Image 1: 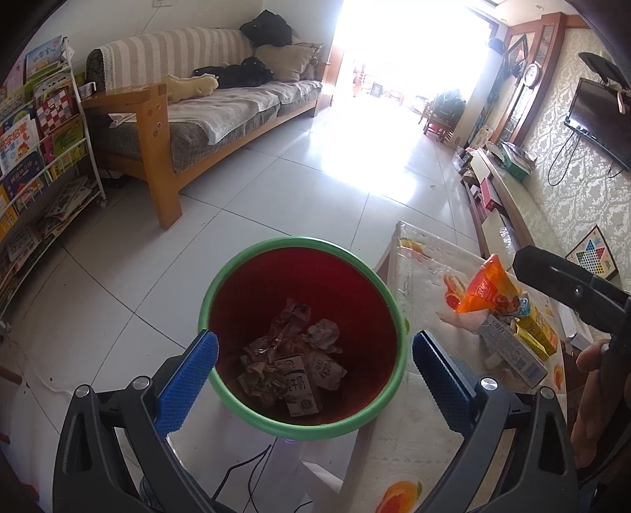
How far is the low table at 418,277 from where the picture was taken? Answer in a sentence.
The distance between the lens and the low table at 418,277 is 0.382 m.
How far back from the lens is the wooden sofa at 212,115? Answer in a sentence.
The picture puts the wooden sofa at 212,115 at a depth of 0.808 m.
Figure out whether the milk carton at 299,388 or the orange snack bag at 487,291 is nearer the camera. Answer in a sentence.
Between the orange snack bag at 487,291 and the milk carton at 299,388, the lens is nearest to the orange snack bag.
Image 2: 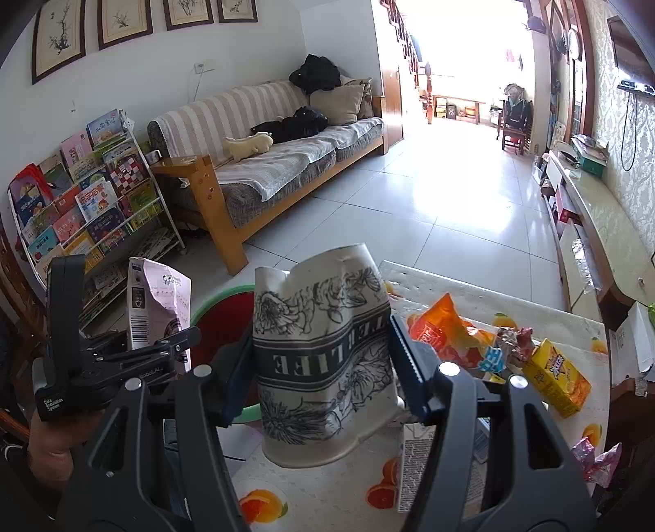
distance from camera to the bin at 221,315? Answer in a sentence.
The depth of the bin at 221,315 is 0.441 m.
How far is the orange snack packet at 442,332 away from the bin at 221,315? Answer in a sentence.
Measured in 3D, the distance from the orange snack packet at 442,332 to the bin at 221,315 is 0.380 m.
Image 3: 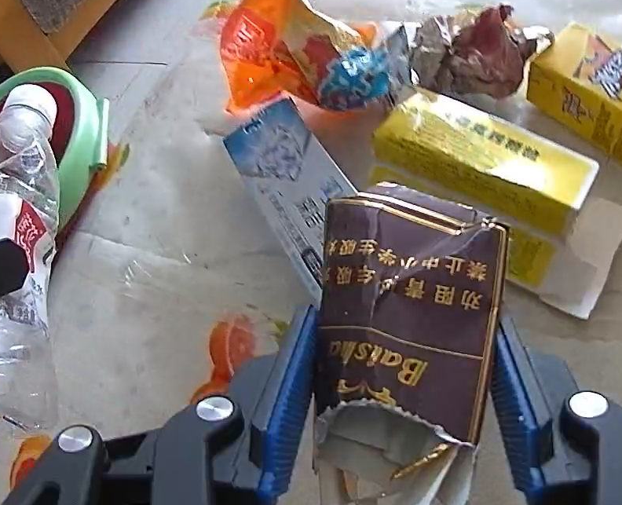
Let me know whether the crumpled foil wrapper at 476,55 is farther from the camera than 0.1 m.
Yes.
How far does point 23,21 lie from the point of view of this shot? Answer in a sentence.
Looking through the camera, point 23,21 is about 0.909 m away.
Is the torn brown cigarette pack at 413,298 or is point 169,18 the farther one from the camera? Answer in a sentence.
Between the torn brown cigarette pack at 413,298 and point 169,18, the greater distance from the camera belongs to point 169,18.
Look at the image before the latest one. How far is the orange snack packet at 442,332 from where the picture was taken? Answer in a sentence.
The z-distance from the camera to the orange snack packet at 442,332 is 0.277 m.
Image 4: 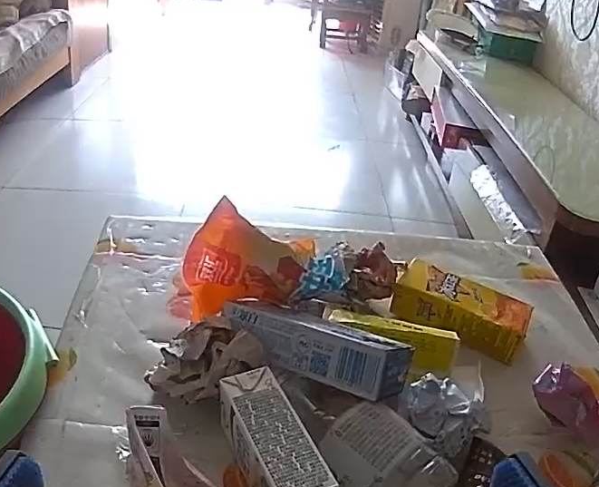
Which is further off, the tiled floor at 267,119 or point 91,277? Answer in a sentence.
When the tiled floor at 267,119 and point 91,277 are compared by camera distance, the farther is the tiled floor at 267,119.
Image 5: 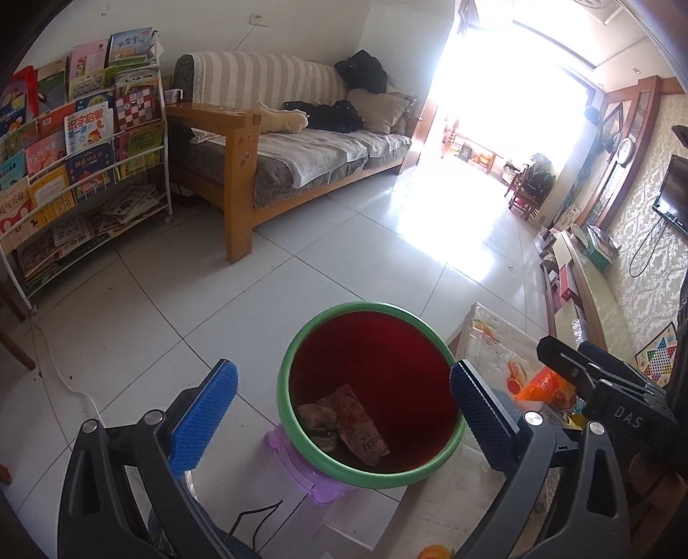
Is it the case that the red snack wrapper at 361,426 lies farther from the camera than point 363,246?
No.
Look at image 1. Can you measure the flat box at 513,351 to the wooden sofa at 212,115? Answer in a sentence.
Measured point to point, the flat box at 513,351 and the wooden sofa at 212,115 are 1.191 m apart.
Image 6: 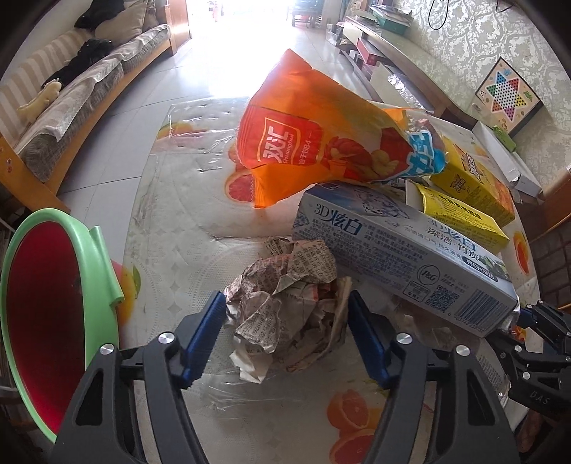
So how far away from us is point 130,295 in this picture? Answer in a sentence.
The depth of point 130,295 is 0.133 m.
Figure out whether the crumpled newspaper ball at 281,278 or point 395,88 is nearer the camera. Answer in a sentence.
Of point 395,88 and the crumpled newspaper ball at 281,278, the shallower in depth is the crumpled newspaper ball at 281,278.
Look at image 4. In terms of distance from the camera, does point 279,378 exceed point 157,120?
No.
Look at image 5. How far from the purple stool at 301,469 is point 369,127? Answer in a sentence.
Between point 369,127 and the purple stool at 301,469, the distance is 2.041 m.
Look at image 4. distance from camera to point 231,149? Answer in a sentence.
Point 231,149 has a depth from the camera of 1.911 m.
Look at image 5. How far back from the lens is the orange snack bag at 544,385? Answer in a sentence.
The orange snack bag at 544,385 is at a depth of 0.311 m.
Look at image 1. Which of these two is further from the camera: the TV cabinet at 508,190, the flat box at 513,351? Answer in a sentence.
Between the flat box at 513,351 and the TV cabinet at 508,190, the one that lies farther from the camera is the TV cabinet.
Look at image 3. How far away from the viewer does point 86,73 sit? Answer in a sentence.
The camera sees point 86,73 at a depth of 1.223 m.
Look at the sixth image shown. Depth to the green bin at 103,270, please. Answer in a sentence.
The distance from the camera to the green bin at 103,270 is 0.121 m.
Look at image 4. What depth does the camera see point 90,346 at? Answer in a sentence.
The estimated depth of point 90,346 from the camera is 0.449 m.
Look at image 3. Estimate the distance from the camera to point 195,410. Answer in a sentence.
Seen from the camera, point 195,410 lies at a depth of 0.085 m.
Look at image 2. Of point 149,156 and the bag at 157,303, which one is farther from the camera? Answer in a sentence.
From the camera's viewpoint, the farther of the bag at 157,303 and point 149,156 is point 149,156.
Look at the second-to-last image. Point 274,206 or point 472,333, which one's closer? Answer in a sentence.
Between point 472,333 and point 274,206, the lens is nearest to point 472,333.
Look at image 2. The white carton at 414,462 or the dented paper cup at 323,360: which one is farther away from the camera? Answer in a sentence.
As for the white carton at 414,462 and the dented paper cup at 323,360, the farther away is the white carton.
